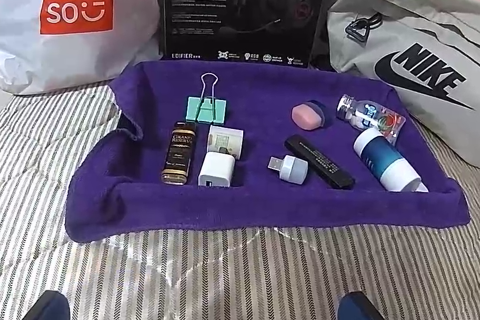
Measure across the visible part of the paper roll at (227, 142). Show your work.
Actual span ≈ 3.1 cm
Edge pixels: (207, 139), (242, 145)
Span in pixels = √((242 − 207)² + (145 − 139)²) = 36 px
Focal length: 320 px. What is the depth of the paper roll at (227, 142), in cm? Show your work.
Depth = focal length × actual span / span in pixels = 320 × 3.1 / 36 = 27.6 cm
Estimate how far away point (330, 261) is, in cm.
24.5
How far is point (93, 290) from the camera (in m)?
0.226
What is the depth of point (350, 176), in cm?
28.6
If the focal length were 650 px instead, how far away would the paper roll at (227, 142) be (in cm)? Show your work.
Depth = focal length × actual span / span in pixels = 650 × 3.1 / 36 = 56.0 cm
